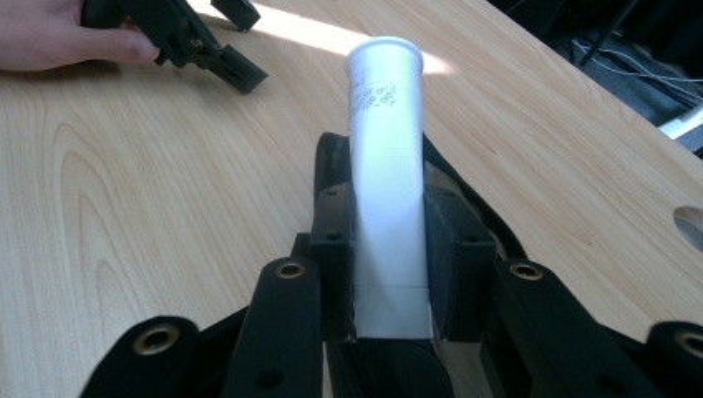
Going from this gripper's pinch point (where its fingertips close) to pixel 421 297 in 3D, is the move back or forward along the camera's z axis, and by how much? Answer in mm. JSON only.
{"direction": "back", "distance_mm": 21}

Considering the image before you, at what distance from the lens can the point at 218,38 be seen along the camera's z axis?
32.9 centimetres

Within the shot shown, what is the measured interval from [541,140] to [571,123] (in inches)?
1.89

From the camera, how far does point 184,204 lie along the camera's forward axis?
0.23 m

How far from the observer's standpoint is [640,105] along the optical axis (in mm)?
1443

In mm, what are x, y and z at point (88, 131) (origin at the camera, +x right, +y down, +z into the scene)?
(-182, -46, 248)

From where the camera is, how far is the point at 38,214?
0.684 feet

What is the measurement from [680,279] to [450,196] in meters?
0.27

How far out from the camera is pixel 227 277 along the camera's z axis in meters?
0.20

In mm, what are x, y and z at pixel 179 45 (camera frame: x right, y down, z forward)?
(-111, -99, 233)

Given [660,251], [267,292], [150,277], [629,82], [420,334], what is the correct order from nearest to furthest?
[267,292]
[420,334]
[150,277]
[660,251]
[629,82]

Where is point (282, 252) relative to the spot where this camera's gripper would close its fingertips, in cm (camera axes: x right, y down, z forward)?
(-5.0, 2.6, 10.6)

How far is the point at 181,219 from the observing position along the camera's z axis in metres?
0.22

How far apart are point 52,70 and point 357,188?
0.992 ft

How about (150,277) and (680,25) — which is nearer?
(150,277)

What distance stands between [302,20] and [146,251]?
10.87 inches

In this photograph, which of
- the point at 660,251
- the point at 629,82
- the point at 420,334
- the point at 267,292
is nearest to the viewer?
the point at 267,292

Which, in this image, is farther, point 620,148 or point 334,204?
point 620,148

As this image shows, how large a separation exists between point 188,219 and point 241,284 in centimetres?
5.5

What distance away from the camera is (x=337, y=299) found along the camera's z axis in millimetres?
79

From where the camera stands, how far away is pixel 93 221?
211 mm

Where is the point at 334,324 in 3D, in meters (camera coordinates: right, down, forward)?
(-0.004, 0.028, 0.081)

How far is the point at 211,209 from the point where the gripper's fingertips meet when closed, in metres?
0.15

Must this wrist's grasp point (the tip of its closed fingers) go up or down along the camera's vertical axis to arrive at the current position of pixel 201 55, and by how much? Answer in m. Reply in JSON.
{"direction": "up", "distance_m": 0.102}

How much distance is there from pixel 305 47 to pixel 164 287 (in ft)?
0.82

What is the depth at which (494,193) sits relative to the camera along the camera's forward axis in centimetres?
27.3
